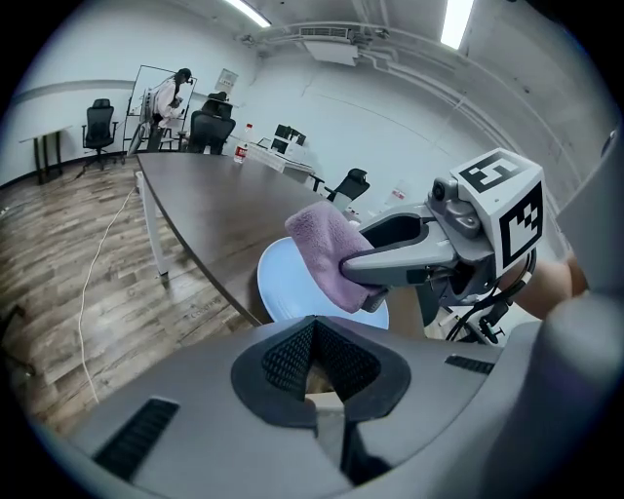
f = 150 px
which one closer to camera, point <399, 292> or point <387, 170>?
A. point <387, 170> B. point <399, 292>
B. point <399, 292>

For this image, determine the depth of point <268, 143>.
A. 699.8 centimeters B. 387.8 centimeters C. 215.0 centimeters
C. 215.0 centimeters

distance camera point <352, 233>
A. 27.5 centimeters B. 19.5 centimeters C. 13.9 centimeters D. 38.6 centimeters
C. 13.9 centimeters

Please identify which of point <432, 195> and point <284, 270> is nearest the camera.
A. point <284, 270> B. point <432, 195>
B. point <432, 195>

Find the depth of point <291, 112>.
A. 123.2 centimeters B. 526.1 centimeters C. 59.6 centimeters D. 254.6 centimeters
D. 254.6 centimeters

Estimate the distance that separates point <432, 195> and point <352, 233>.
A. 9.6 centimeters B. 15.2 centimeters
A. 9.6 centimeters

